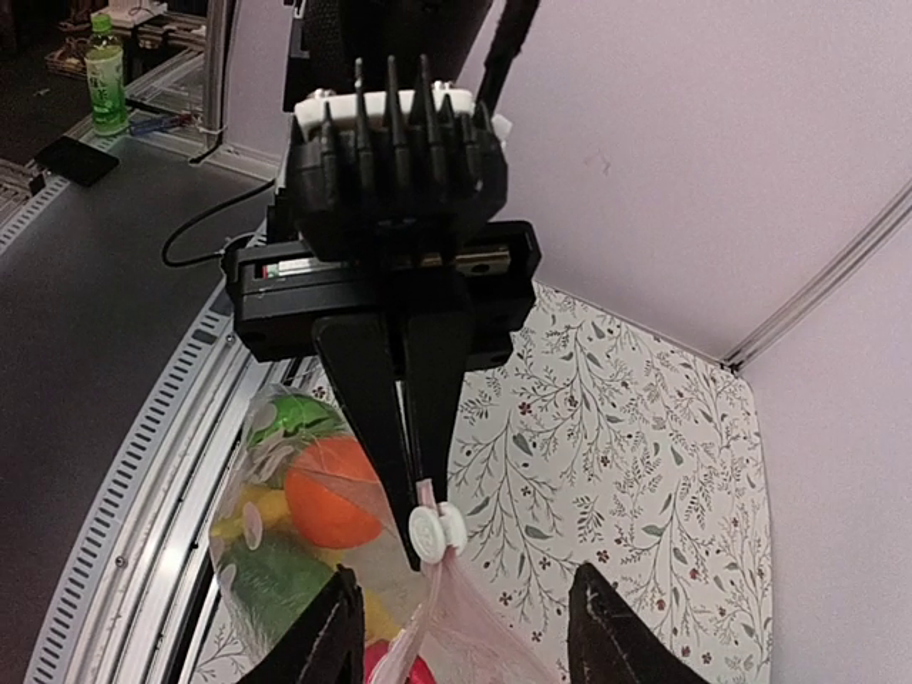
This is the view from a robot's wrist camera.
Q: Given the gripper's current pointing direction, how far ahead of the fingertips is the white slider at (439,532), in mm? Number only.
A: 27
